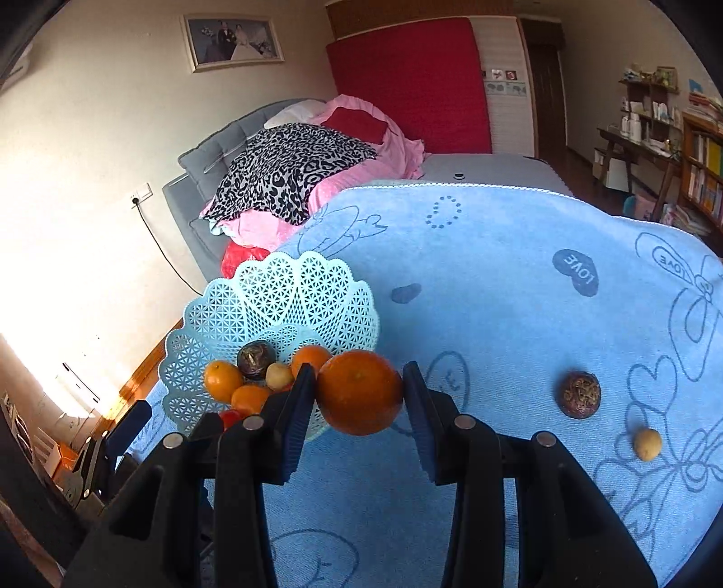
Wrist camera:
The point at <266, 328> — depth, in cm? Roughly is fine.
Close to 30 centimetres.
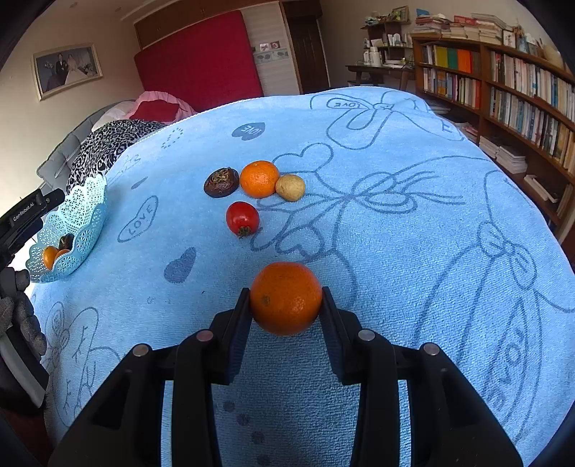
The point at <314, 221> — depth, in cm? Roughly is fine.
Close to 18 centimetres.
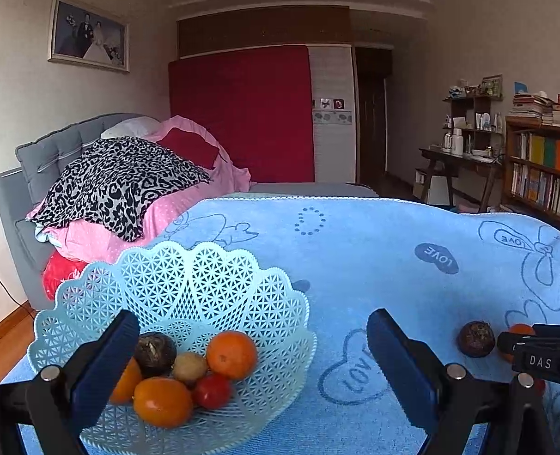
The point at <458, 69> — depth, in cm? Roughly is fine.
Close to 234 centimetres.
